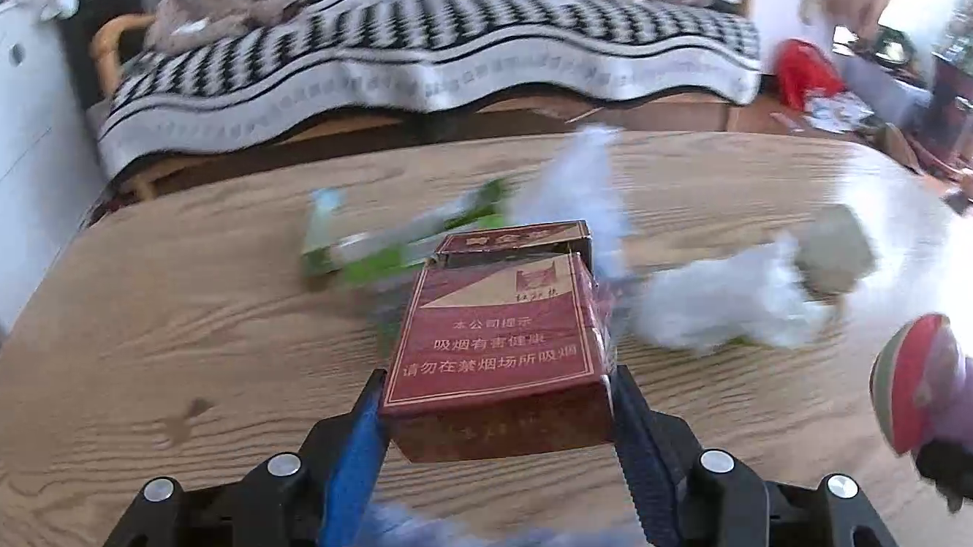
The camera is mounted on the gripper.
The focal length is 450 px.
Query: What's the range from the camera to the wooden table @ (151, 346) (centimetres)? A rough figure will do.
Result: 25
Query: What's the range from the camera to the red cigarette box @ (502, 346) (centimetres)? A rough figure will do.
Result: 12
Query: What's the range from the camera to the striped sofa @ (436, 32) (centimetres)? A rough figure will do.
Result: 82
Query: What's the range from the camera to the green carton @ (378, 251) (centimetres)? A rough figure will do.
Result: 26
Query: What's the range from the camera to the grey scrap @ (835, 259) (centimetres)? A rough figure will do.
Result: 26
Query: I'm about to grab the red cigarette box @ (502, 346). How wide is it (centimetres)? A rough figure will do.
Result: 6
